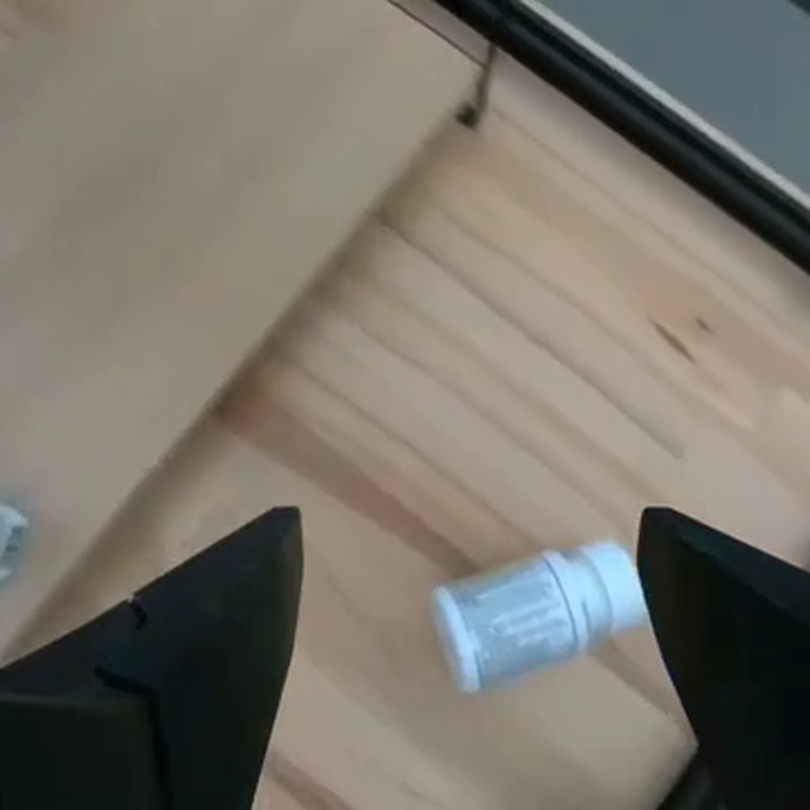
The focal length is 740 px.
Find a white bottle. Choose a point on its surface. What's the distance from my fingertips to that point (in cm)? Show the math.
Where the fingertips would meet: pixel (481, 536), depth ≈ 10.9 cm
White bottle: pixel (534, 613), depth ≈ 33.7 cm
Forward = object depth − fingertip depth = 33.7 − 10.9 = 22.8 cm
Right of the fingertips ≈ 4.7 cm
Down from the fingertips ≈ 7.4 cm
Distance = √(forward² + right² + down²) = √(22.8² + 4.7² + 7.4²) = 24.4 cm
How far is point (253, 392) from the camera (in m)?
0.396
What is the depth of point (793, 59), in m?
1.429
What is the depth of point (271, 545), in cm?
9.0
